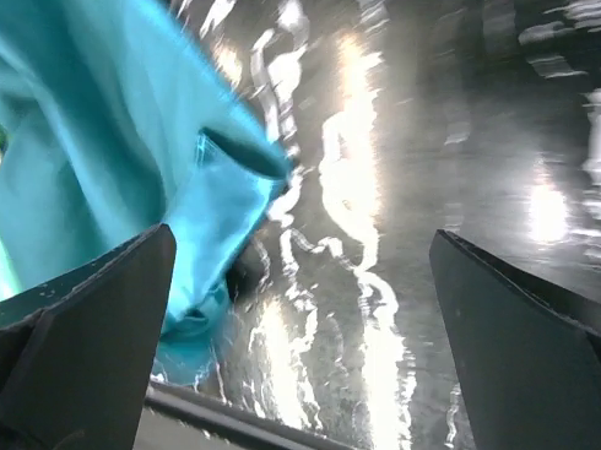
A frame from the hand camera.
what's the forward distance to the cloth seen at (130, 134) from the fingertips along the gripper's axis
5.1 in.
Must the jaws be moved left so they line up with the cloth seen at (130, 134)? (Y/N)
Y.
